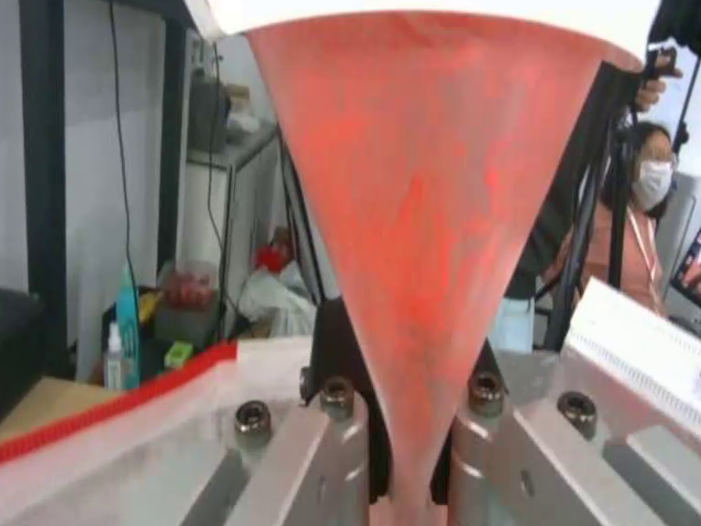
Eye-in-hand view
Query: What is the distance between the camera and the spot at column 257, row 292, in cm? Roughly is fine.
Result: 208 centimetres
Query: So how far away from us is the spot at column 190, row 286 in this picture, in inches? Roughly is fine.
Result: 48 inches
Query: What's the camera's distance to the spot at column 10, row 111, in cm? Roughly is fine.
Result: 73 centimetres
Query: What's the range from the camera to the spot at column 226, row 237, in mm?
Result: 1745 millimetres
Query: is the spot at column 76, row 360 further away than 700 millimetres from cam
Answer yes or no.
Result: yes
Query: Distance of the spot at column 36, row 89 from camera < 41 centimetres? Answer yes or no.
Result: no
